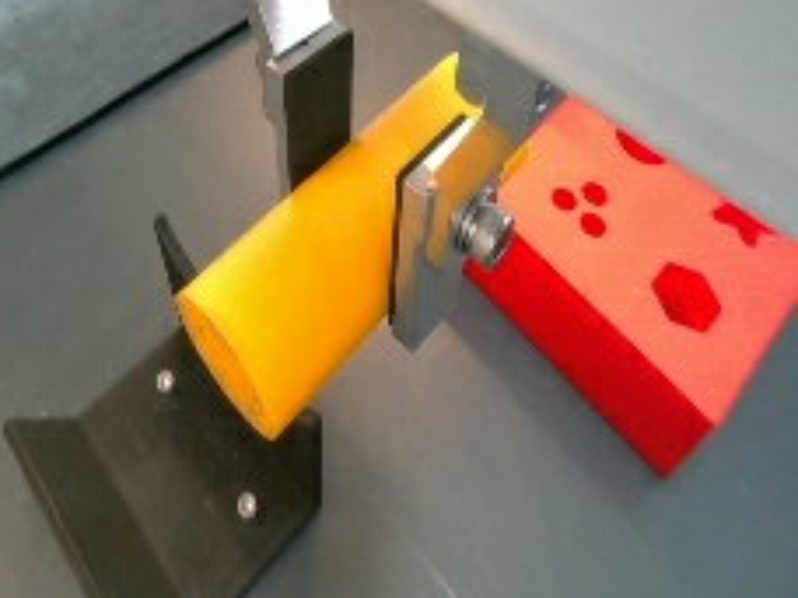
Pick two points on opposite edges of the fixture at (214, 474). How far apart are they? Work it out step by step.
Physical size ≈ 12.3 cm
Edges: (66, 554), (319, 419)
Size in pixels = √((319 − 66)² + (554 − 419)²) = 287 px
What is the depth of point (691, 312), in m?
0.313
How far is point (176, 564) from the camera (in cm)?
27.1
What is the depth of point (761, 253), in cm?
31.0
